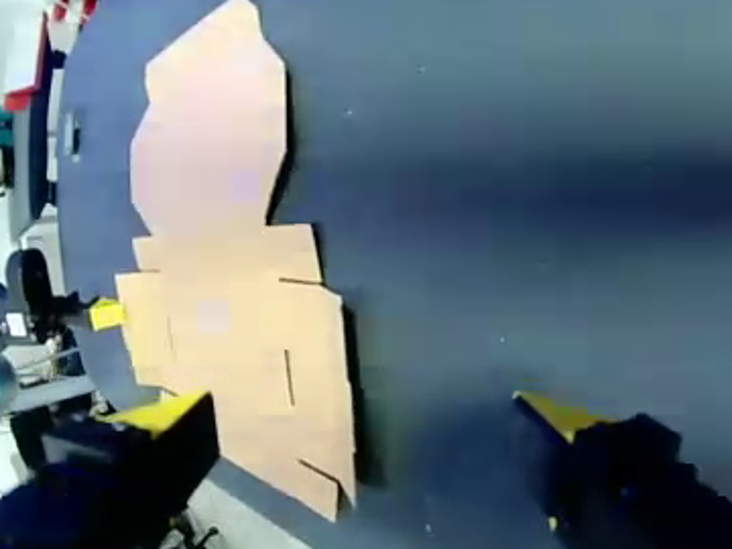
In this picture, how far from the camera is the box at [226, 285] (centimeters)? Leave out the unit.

32.8

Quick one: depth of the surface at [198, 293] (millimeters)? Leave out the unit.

359

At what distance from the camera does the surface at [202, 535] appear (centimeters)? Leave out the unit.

255.6

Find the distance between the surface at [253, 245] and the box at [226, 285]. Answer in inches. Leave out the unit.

2.0

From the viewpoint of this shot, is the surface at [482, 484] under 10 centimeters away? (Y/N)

N

